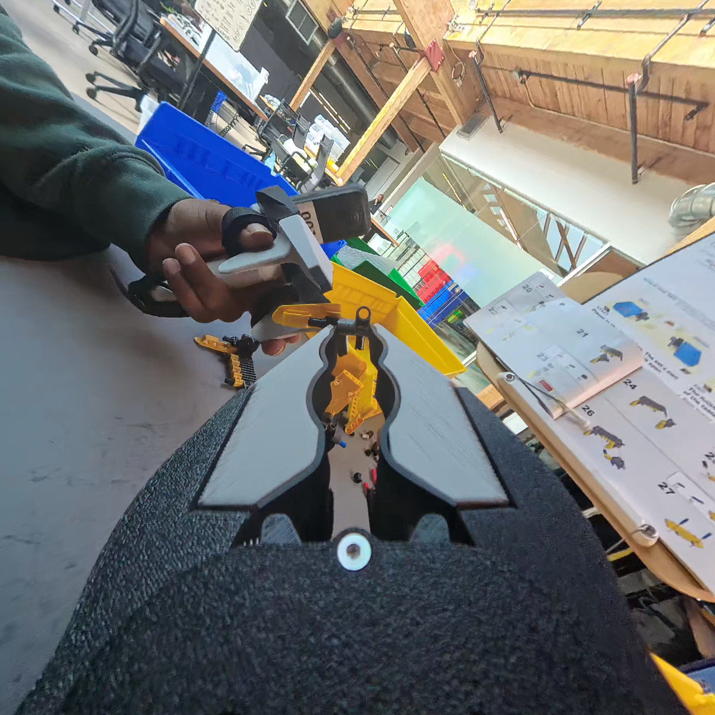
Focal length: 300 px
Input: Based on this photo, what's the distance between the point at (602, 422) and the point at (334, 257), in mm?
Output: 582
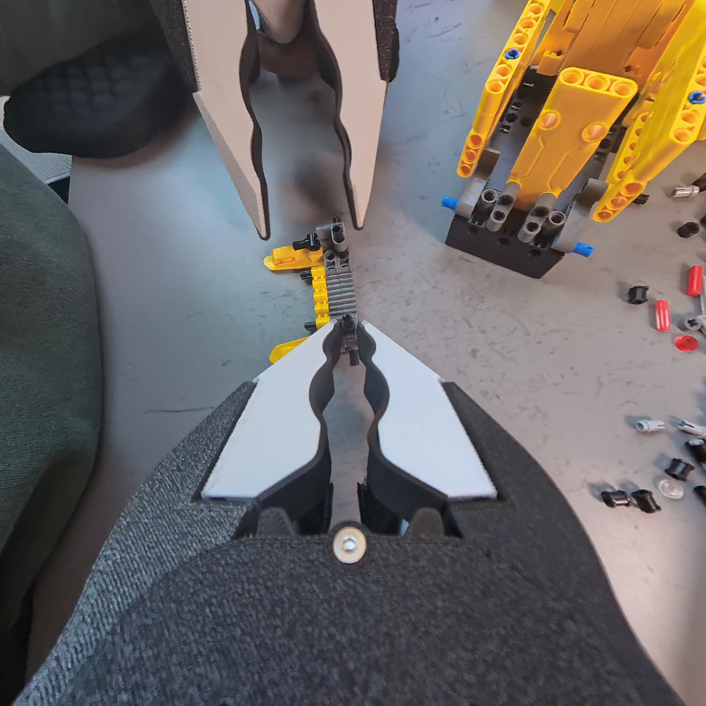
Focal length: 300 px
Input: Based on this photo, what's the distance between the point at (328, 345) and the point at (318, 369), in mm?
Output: 19
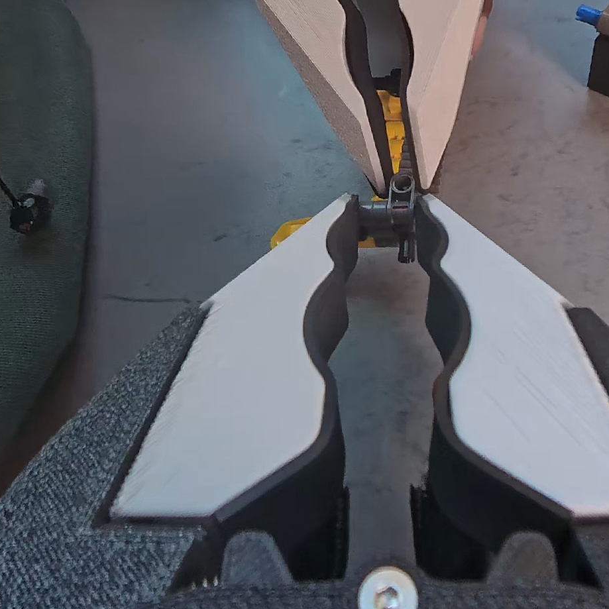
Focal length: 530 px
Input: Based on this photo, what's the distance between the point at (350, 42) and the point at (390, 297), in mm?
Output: 82
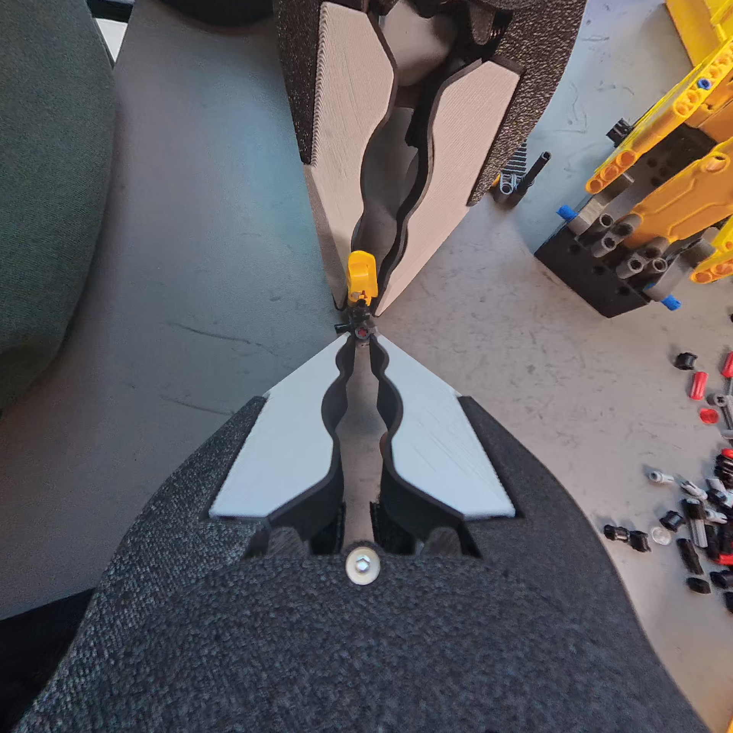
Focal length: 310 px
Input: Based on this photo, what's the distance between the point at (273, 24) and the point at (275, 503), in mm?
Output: 271
